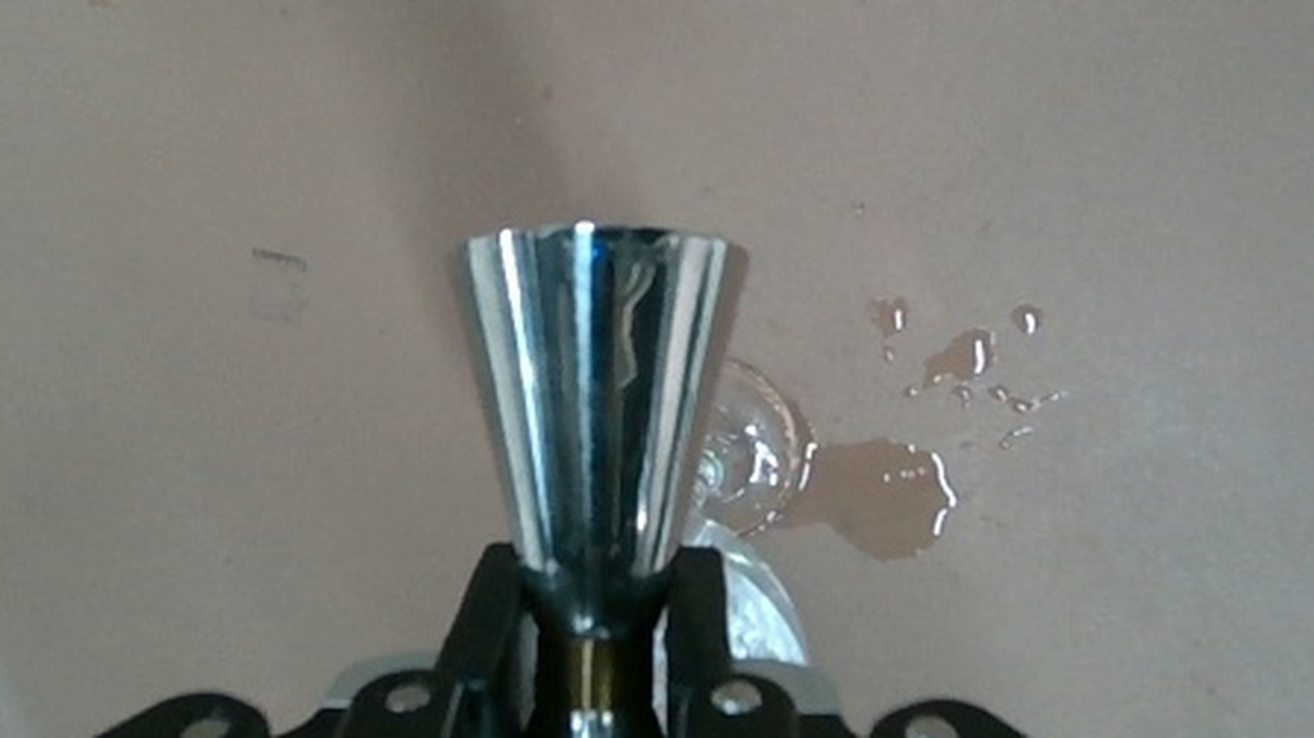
[request] Which one is less deep in the scene, the brownish pool or the shiny conical metal jigger?
[reply] the shiny conical metal jigger
[request] Could you tell me whether the brownish pool would fit into a gap 3 cm wide?
[reply] no
